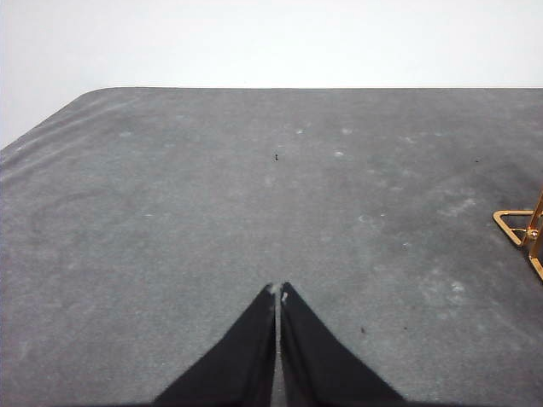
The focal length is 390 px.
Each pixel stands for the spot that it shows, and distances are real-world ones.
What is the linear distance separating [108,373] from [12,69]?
28.06 inches

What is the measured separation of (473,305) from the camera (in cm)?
27.7

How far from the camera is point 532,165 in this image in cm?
45.0

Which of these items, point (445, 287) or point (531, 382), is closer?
point (531, 382)

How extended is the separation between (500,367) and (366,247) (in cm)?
13.0

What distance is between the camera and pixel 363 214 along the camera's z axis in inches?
14.72

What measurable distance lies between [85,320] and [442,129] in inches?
19.59

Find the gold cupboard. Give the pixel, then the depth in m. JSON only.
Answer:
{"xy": [523, 233], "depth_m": 0.343}

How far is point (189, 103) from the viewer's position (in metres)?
0.664

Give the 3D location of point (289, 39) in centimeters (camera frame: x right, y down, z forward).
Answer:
(3.2, -28.7, 68.1)

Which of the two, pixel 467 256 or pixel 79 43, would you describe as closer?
pixel 467 256

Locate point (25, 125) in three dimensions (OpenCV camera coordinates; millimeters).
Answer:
(-487, -154, 779)

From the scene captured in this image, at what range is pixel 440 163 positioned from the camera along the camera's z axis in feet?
1.513

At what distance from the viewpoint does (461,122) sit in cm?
56.8

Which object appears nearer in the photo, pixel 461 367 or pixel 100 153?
pixel 461 367

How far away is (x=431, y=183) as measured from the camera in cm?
42.2

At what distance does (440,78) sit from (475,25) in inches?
3.85

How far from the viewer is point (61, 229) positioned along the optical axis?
367 mm
